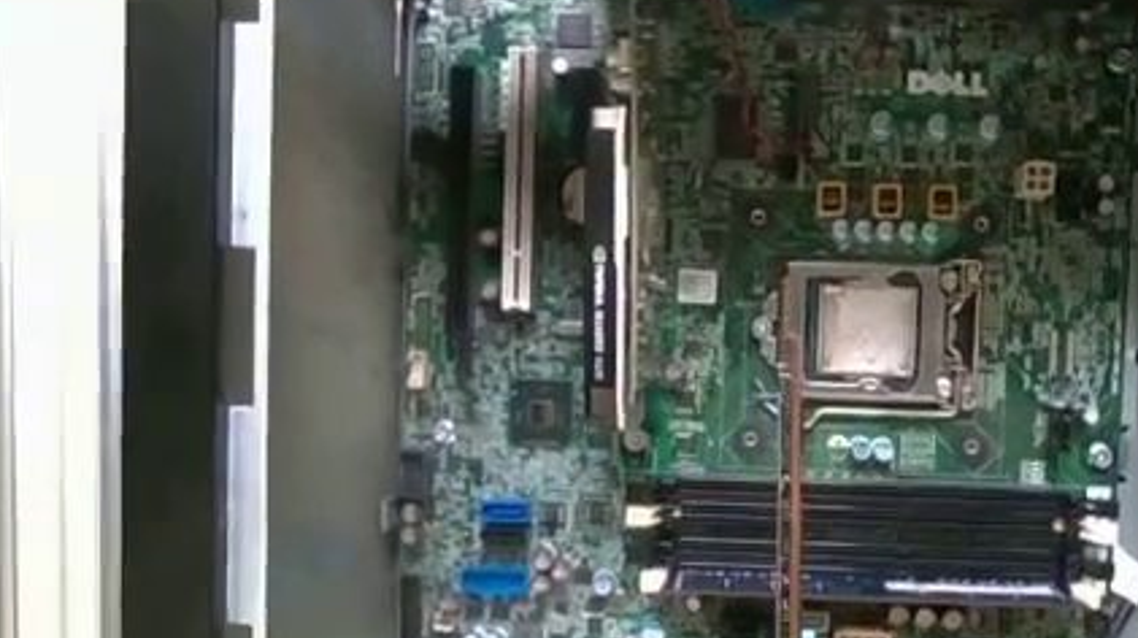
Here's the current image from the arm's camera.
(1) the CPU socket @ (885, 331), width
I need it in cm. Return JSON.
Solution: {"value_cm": 5.9}
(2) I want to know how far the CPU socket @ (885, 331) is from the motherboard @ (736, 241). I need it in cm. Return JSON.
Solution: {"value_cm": 5.8}
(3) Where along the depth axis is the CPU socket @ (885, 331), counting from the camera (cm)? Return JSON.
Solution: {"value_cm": 35.6}
